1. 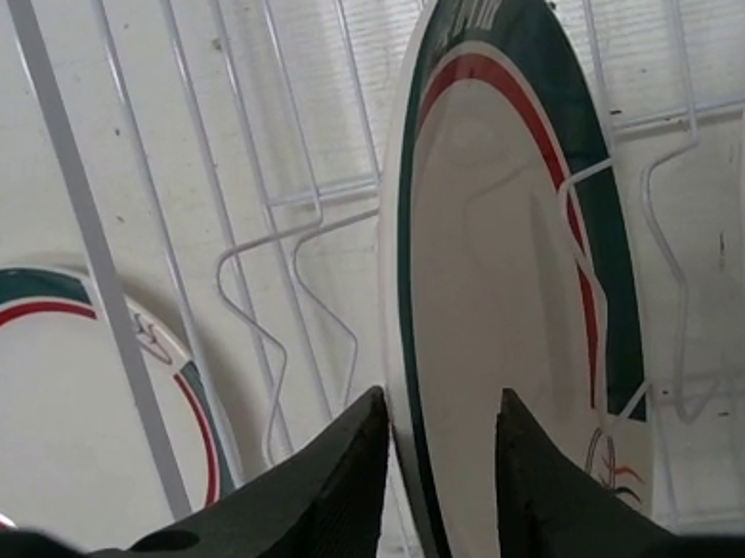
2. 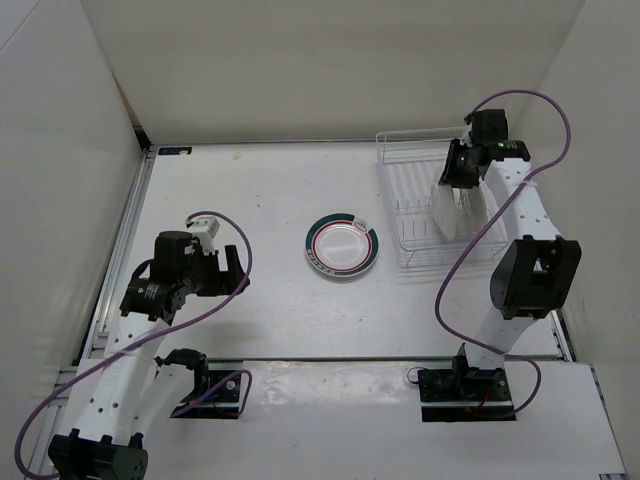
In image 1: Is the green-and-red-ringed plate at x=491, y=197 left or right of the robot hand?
Right.

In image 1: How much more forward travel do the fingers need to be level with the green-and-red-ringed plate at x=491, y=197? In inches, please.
2.4 inches.

